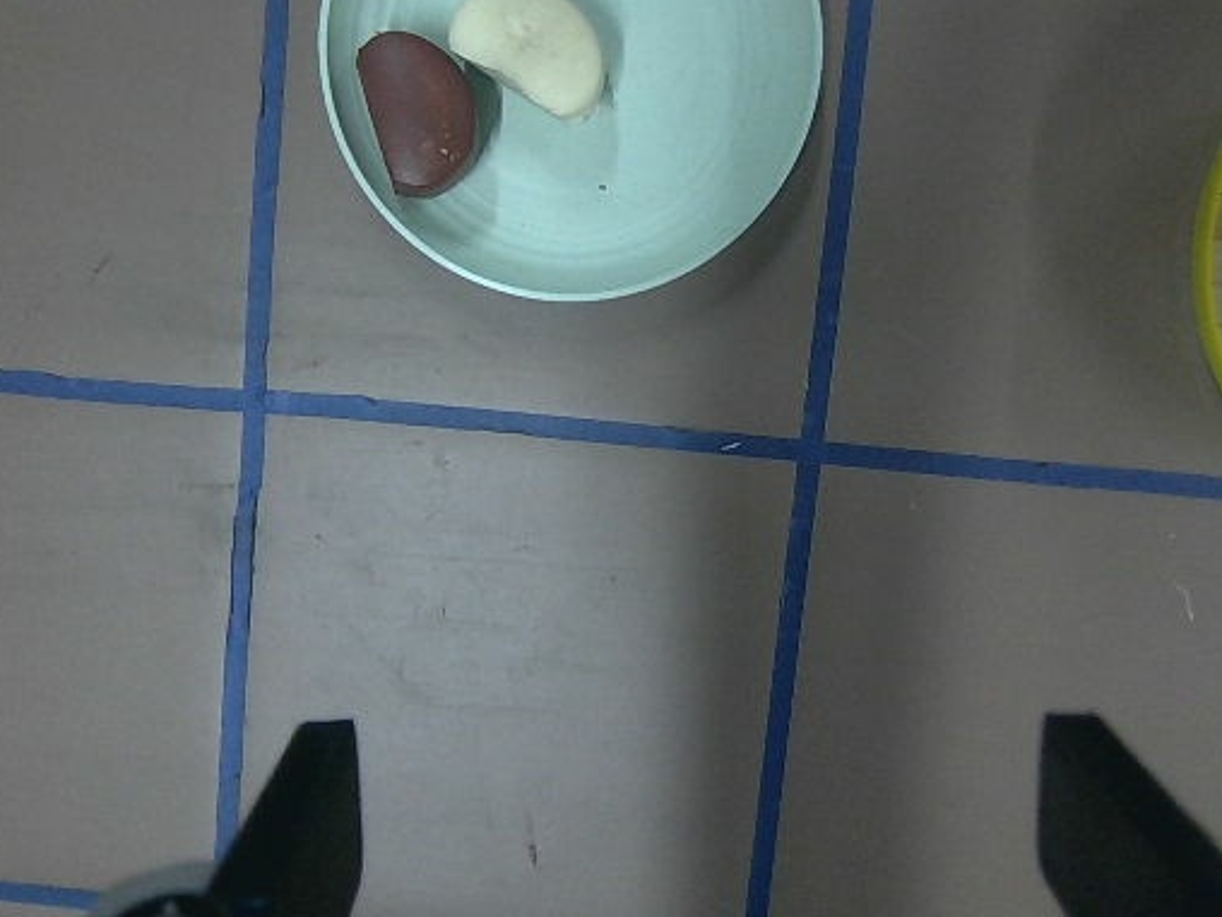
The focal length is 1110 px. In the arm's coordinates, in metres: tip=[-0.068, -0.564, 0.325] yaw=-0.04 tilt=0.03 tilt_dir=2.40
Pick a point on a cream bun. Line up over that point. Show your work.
Cream bun: at (530, 44)
Where the gripper would land: (653, 413)
Gap right in the picture ≈ -0.048 m
Gap up in the picture ≈ 0.149 m
Picture right, in the arm's axes = (cos(yaw), sin(yaw)) = (cos(-0.04), sin(-0.04)) = (0.999, -0.040)
Picture up, in the arm's axes = (-sin(yaw), cos(yaw)) = (0.040, 0.999)
Move = gap right · picture right + gap up · picture up = -0.048 · (0.999, -0.040) + 0.149 · (0.040, 0.999) = (-0.042, 0.151) m
Target = tip + move = (-0.068, -0.564) + (-0.042, 0.151) = (-0.110, -0.413) m
Length of the move = √((-0.042)² + 0.151²) = 0.157 m
Already lined up (within 0.02 m)? 0.157 ≥ 0.02, so no
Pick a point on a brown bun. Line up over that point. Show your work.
Brown bun: at (422, 114)
Where the gripper would land: (653, 413)
Gap right in the picture ≈ -0.090 m
Gap up in the picture ≈ 0.123 m
Picture right, in the arm's axes = (cos(yaw), sin(yaw)) = (cos(-0.04), sin(-0.04)) = (0.999, -0.040)
Picture up, in the arm's axes = (-sin(yaw), cos(yaw)) = (0.040, 0.999)
Move = gap right · picture right + gap up · picture up = -0.090 · (0.999, -0.040) + 0.123 · (0.040, 0.999) = (-0.085, 0.126) m
Target = tip + move = (-0.068, -0.564) + (-0.085, 0.126) = (-0.153, -0.438) m
Length of the move = √((-0.085)² + 0.126²) = 0.152 m
Already lined up (within 0.02 m)? 0.152 ≥ 0.02, so no
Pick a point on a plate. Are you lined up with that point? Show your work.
Plate: at (696, 73)
Where the gripper would land: (653, 413)
Gap right in the picture ≈ 0.018 m
Gap up in the picture ≈ 0.144 m
Picture right, in the arm's axes = (cos(yaw), sin(yaw)) = (cos(-0.04), sin(-0.04)) = (0.999, -0.040)
Picture up, in the arm's axes = (-sin(yaw), cos(yaw)) = (0.040, 0.999)
Move = gap right · picture right + gap up · picture up = 0.018 · (0.999, -0.040) + 0.144 · (0.040, 0.999) = (0.024, 0.143) m
Target = tip + move = (-0.068, -0.564) + (0.024, 0.143) = (-0.044, -0.421) m
Length of the move = √(0.024² + 0.143²) = 0.145 m
Lined up (within 0.02 m)? 0.145 ≥ 0.02, so no
